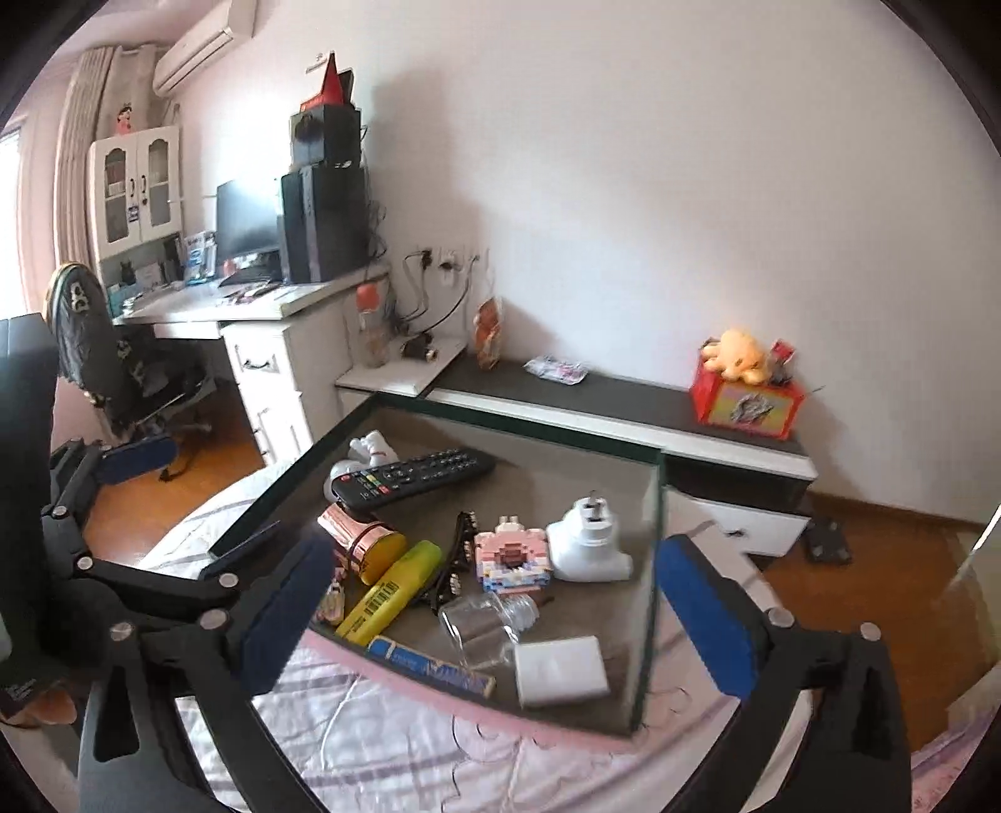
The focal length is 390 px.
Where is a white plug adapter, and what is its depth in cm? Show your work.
Position in the image: (588, 541)
Opposite edges: (549, 554), (619, 535)
Apparent size = sqrt((619 - 549)^2 + (554 - 535)^2) = 73 px
True size: about 4.9 cm
Distance from the camera = focal length * true size / apparent size = 390 * 4.9 / 73 = 26.2 cm
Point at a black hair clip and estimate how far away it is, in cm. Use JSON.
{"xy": [460, 551], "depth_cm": 27.1}
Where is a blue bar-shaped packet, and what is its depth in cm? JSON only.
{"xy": [432, 666], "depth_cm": 18.8}
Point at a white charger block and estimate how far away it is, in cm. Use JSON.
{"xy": [559, 673], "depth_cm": 18.2}
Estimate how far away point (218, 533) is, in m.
0.276
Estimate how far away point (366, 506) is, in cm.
25.2
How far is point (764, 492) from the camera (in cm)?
92.5
